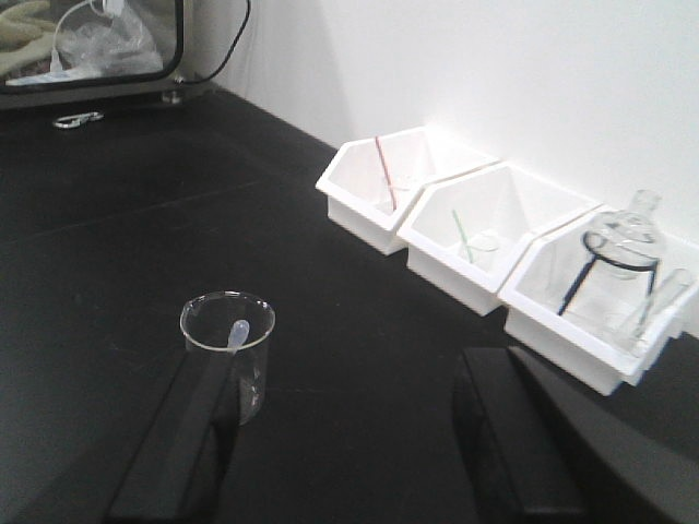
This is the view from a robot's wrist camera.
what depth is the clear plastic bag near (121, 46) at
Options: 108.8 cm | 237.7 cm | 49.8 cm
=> 108.8 cm
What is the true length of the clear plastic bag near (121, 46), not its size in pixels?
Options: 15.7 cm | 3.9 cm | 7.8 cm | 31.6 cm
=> 15.7 cm
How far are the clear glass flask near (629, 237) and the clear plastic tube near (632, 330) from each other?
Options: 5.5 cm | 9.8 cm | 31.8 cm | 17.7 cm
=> 9.8 cm
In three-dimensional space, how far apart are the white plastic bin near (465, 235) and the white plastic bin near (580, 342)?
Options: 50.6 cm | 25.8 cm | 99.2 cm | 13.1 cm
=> 25.8 cm
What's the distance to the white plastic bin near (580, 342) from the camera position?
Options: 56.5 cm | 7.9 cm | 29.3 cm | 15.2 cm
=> 56.5 cm
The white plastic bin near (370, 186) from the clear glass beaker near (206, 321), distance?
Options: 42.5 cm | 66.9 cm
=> 42.5 cm
